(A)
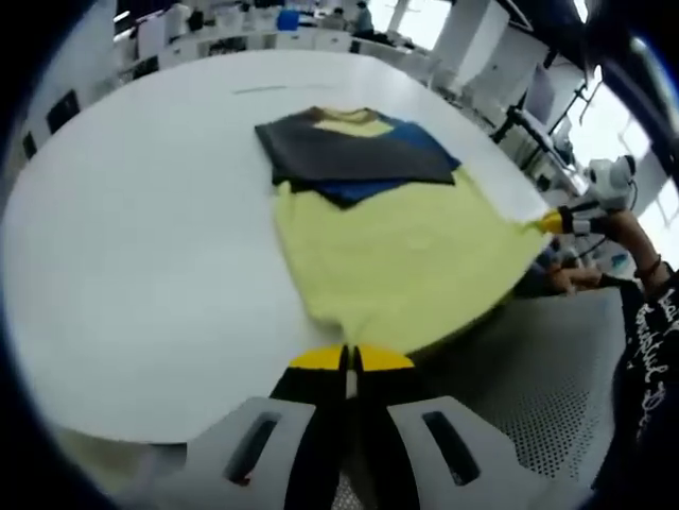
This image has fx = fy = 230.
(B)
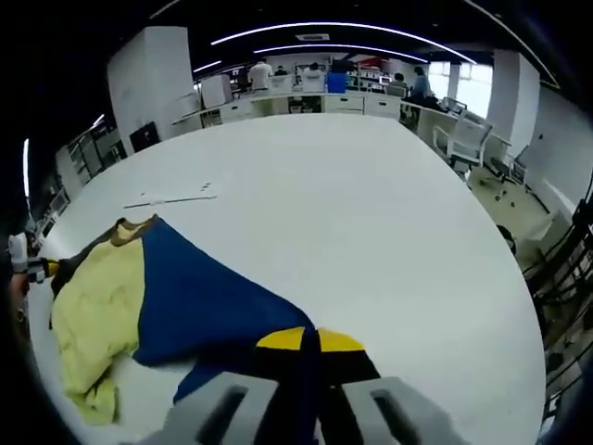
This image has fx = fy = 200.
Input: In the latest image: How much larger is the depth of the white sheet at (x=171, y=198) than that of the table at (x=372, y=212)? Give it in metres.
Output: 0.061
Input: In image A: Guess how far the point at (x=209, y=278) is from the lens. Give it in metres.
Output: 0.174
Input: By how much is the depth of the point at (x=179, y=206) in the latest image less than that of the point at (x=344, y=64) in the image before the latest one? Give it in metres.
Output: 0.373
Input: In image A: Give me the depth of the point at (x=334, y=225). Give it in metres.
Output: 0.236
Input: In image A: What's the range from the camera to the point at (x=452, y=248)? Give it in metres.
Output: 0.259
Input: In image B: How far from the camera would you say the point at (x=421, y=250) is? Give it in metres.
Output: 0.185
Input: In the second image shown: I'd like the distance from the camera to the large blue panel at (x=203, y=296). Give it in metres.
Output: 0.152
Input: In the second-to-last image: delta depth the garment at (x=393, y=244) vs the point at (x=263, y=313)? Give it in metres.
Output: 0.068
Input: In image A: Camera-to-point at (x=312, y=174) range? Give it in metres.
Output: 0.250
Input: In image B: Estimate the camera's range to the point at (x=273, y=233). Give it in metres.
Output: 0.216
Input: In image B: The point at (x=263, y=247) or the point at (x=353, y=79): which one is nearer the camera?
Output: point at (x=263, y=247)
